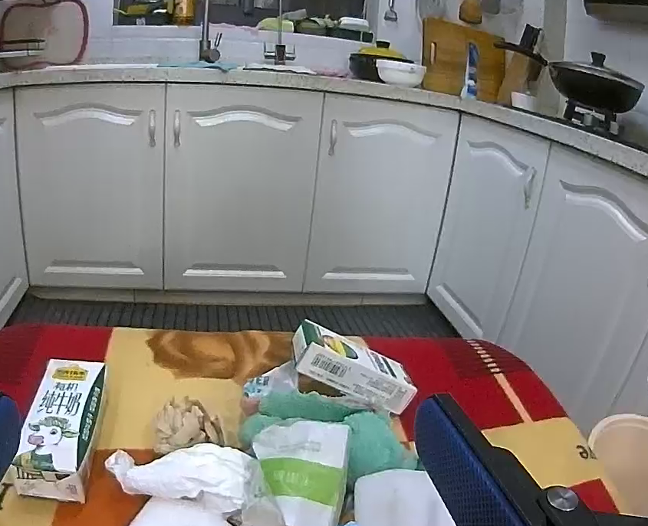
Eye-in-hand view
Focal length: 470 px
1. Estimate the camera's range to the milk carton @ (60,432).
26 centimetres
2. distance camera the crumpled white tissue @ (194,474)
25 centimetres
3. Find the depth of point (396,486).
22 centimetres
